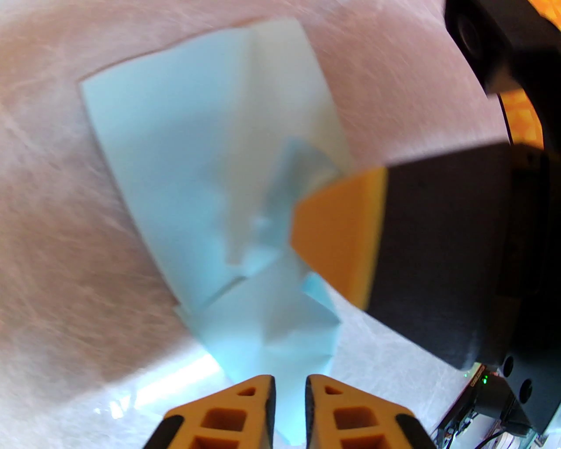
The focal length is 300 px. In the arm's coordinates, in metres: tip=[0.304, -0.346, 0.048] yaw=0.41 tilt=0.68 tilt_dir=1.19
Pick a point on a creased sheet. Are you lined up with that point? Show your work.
Creased sheet: pixel (206, 174)
Going straight down, the gripper lands at: (223, 337)
Gap right in the image ≈ -0.008 m
Gap up in the image ≈ 0.070 m
Image right, in the arm's axes = (cos(yaw), sin(yaw)) = (cos(0.41), sin(0.41)) = (0.917, 0.399)
Image up, in the arm's axes = (-sin(yaw), cos(yaw)) = (-0.399, 0.917)
Move = gap right * image right + gap up * image up = -0.008 * (0.917, 0.399) + 0.070 * (-0.399, 0.917) = (-0.035, 0.061) m
Target = tip + move = (0.304, -0.346) + (-0.035, 0.061) = (0.269, -0.285) m
Distance to move = sqrt((-0.035)^2 + 0.061^2) = 0.070 m
Lined up (within 0.02 m)? 0.070 >= 0.02, so no
